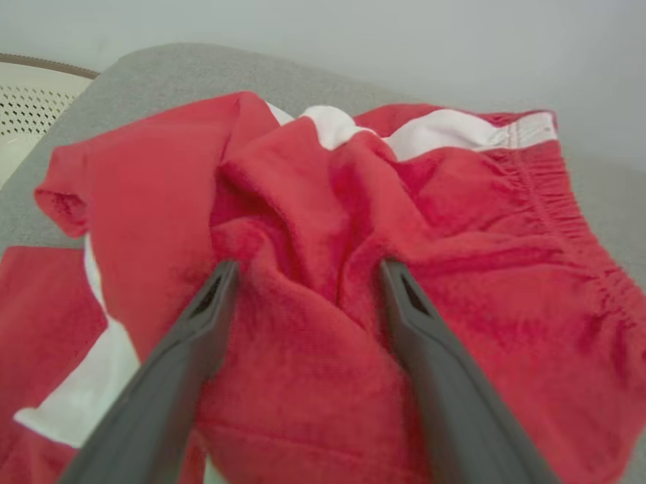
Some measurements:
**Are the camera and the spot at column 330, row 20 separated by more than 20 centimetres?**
yep

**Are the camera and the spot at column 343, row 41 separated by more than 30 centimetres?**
yep

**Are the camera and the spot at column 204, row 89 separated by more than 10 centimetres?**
yep

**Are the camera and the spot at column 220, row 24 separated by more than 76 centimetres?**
nope

